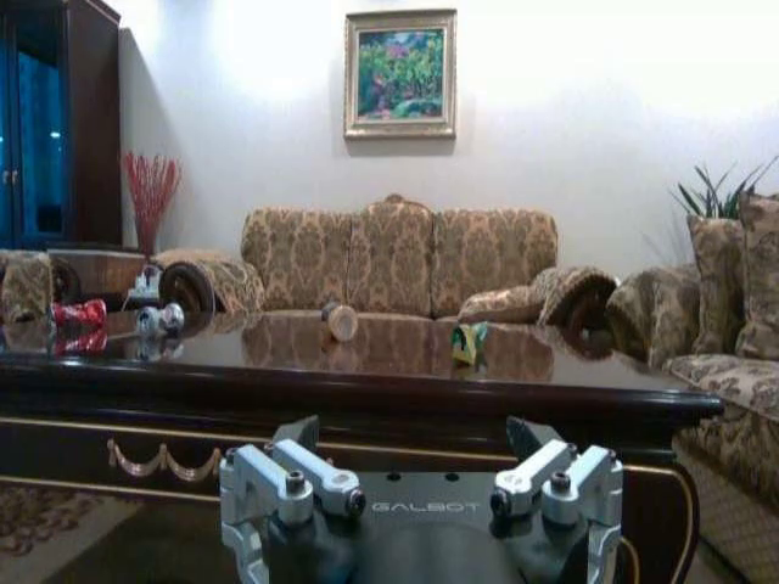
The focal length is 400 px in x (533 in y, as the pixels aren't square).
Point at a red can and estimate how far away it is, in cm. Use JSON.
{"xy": [90, 313], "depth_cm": 106.0}
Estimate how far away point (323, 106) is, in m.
2.769
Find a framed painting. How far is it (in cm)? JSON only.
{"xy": [402, 72], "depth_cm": 268.2}
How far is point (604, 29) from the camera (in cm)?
249.8
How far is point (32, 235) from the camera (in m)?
2.678
